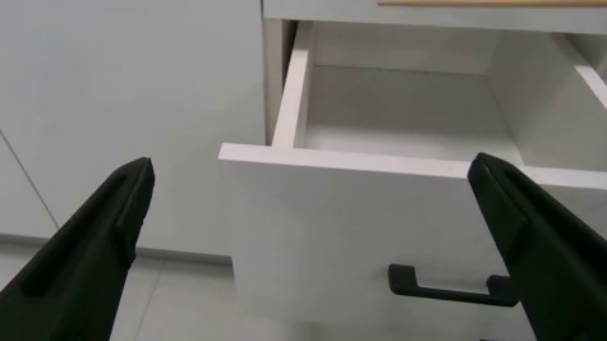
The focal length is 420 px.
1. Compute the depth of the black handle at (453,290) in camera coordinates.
36.4 centimetres
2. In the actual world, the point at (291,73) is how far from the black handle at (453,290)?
26.2 centimetres
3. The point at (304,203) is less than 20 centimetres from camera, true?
no
